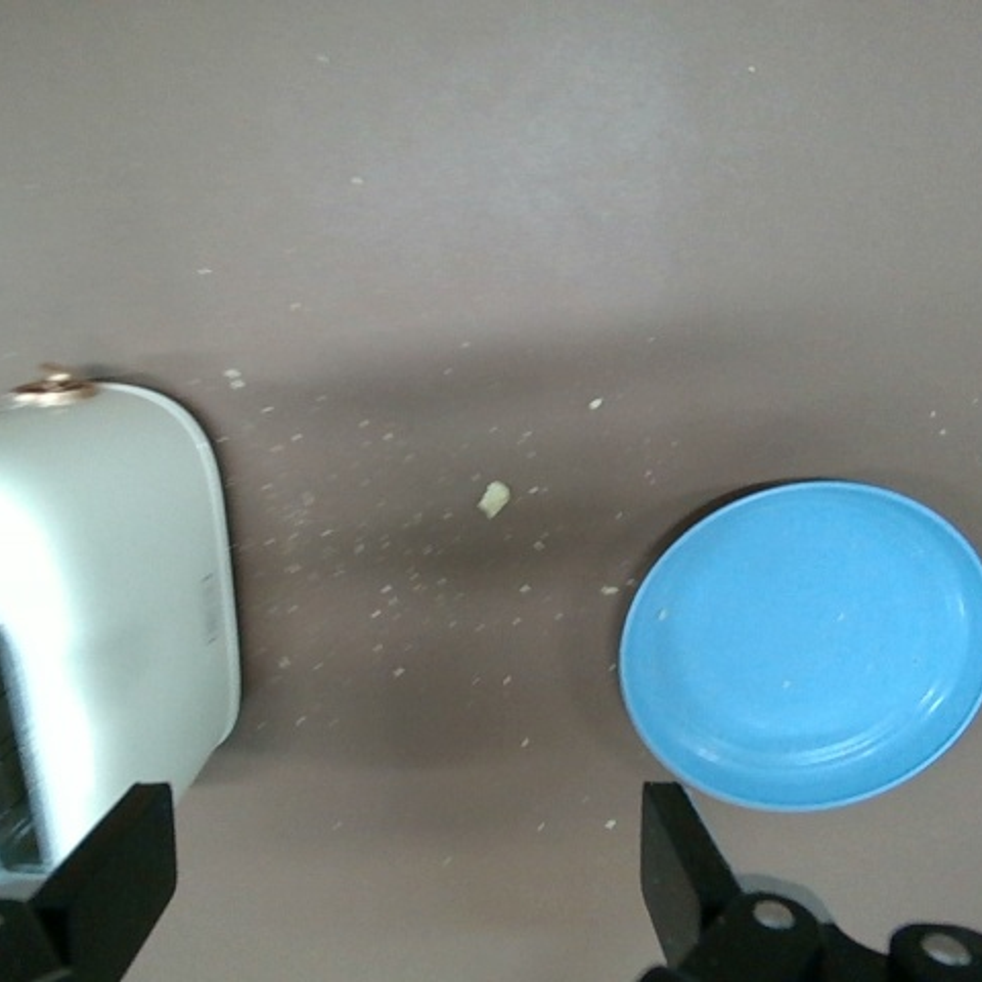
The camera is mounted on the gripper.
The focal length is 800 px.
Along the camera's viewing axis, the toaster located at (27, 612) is 30.0 centimetres out.
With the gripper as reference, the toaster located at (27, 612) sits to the left.
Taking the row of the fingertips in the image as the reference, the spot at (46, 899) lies below it.
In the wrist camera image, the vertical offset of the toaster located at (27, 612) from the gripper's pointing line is 0.7 centimetres up.
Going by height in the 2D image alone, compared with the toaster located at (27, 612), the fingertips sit lower.
